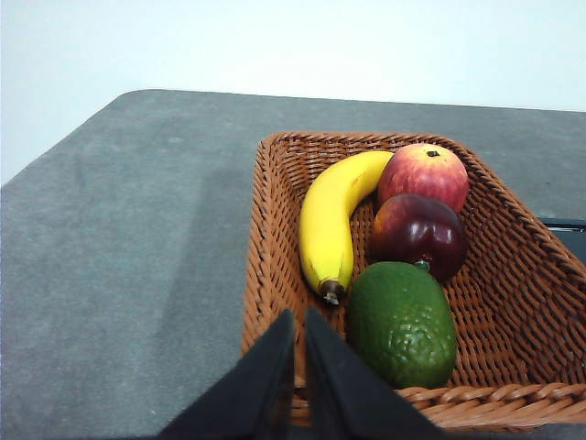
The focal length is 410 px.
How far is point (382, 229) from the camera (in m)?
0.285
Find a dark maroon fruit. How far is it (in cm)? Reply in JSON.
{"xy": [420, 233], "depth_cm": 27.0}
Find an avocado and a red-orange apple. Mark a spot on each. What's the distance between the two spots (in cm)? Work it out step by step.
Avocado: at (401, 323), depth ≈ 19.9 cm
Red-orange apple: at (424, 175), depth ≈ 31.6 cm
Gap across the image ≈ 9.5 cm
Depth gap = 31.6 - 19.9 = 11.7 cm
Straight-line distance = √(gap across the image² + depth gap²) = √(9.5² + 11.7²) = 15.1 cm
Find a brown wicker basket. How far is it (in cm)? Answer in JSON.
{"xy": [265, 247], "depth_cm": 24.1}
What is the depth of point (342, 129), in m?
0.593
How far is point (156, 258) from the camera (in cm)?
32.4
